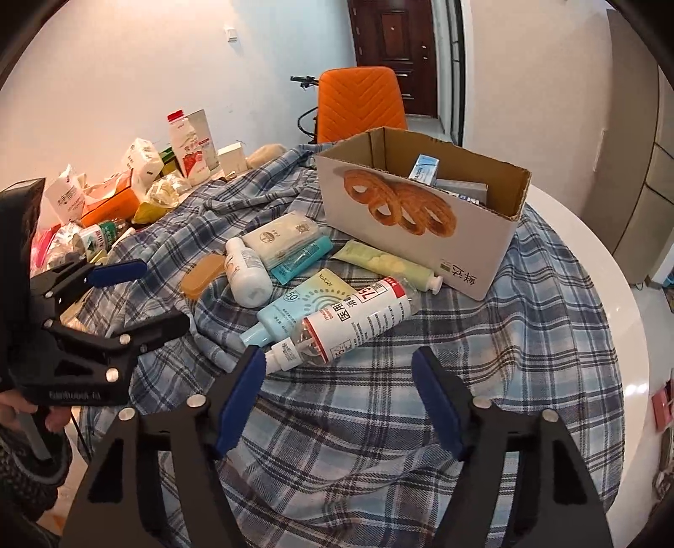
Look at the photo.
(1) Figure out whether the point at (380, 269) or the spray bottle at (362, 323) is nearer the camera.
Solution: The spray bottle at (362, 323) is in front.
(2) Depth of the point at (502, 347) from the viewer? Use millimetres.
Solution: It's roughly 168mm from the lens.
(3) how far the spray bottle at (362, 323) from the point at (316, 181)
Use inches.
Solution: Around 10.9in.
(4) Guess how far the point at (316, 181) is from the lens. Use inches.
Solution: Estimated at 15.1in.
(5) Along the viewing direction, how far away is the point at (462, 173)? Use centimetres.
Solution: 26.6cm from the camera.
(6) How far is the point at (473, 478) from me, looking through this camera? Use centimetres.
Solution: Roughly 4.1cm from the viewpoint.
